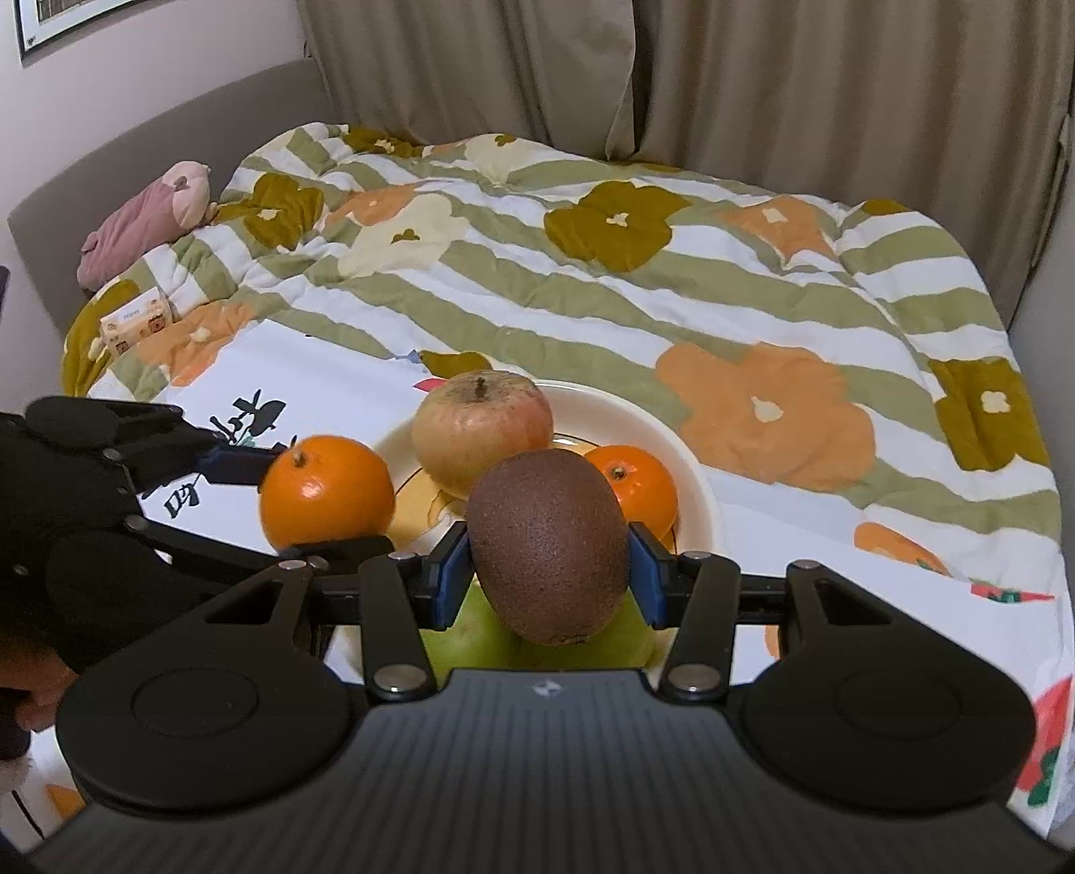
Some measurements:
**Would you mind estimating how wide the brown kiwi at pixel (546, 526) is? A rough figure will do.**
about 4 cm

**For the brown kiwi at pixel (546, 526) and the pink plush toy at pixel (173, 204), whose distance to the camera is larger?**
the pink plush toy

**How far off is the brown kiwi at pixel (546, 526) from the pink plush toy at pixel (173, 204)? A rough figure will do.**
about 118 cm

